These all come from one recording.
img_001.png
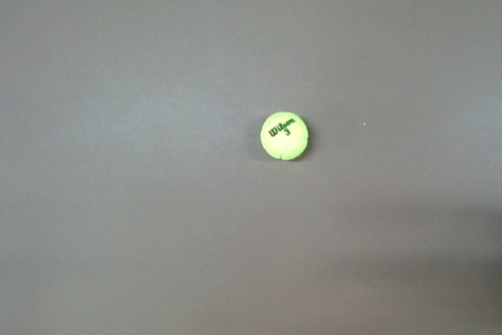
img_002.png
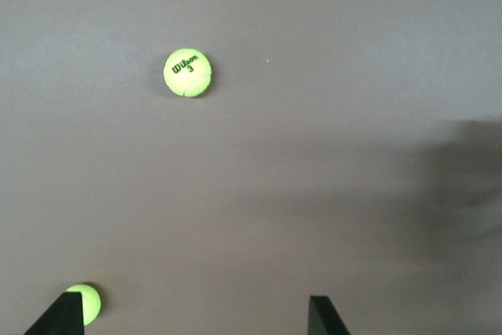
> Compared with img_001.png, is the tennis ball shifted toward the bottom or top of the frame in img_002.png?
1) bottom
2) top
2
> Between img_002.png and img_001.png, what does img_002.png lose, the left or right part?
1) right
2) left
2
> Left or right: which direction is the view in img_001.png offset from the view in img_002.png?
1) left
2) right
1
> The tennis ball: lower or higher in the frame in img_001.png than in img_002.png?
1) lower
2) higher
1
